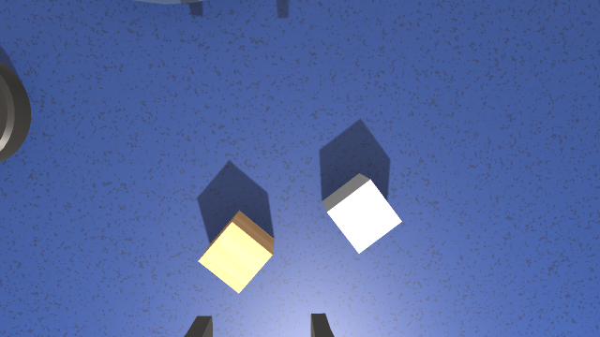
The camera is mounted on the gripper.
1. Would you need to slide right to line up with pixel (450,276)? True or false?
true
2. Please state the horizontal and vertical adjustment that aligns the gripper's axis with the cube at (361,212). Answer in inches.
2.6 inches to the right, 1.2 inches up
3. What's the offset between my fingertips and pixel (487,174), per axis of my own frame? Answer in inches.
7.2 inches to the right, 2.1 inches up, 5.5 inches forward
4. to point at the cube at (238,252) how must the gripper move in left right and up down
Answer in inches.
0.9 inches to the left, 0.0 inches up
5. In the wrist image, what vertical offset does pixel (40,29) have from the end effector's pointing axis? Answer in inches.
6.6 inches up
